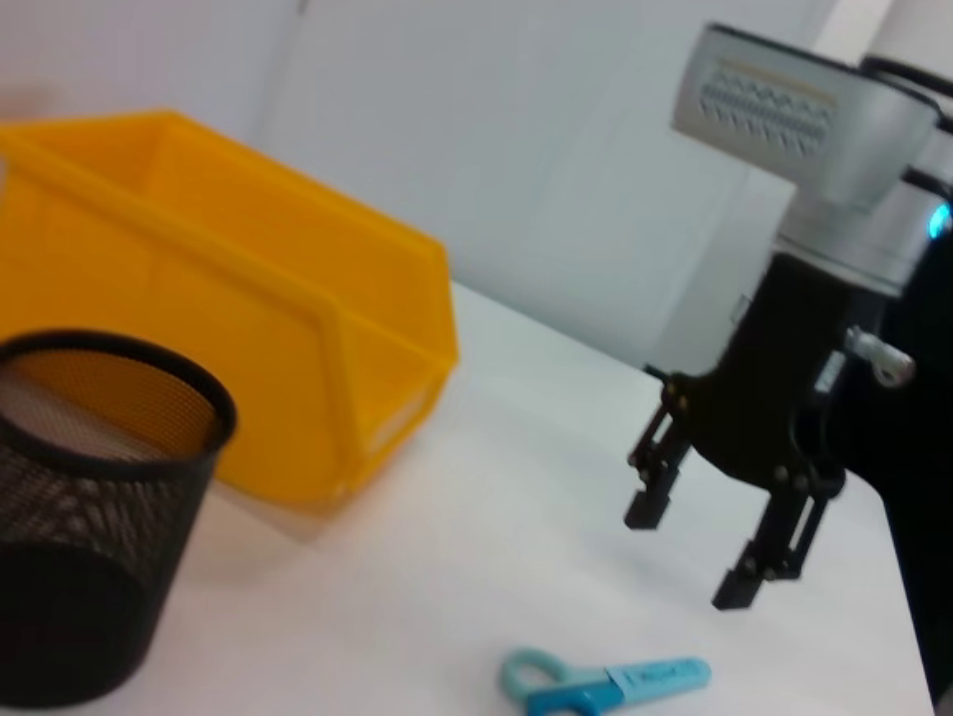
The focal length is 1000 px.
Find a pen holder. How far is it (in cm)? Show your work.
Location: (116, 426)
Endpoints: (117, 337), (117, 683)
Size in the image = 683 - 337 = 346 px
Real size: about 12.2 cm
Depth = focal length * real size / size in the image = 1000 * 12.2 / 346 = 35.3 cm
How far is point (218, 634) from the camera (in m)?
0.40
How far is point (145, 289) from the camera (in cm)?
46.0
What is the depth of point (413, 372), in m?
0.57
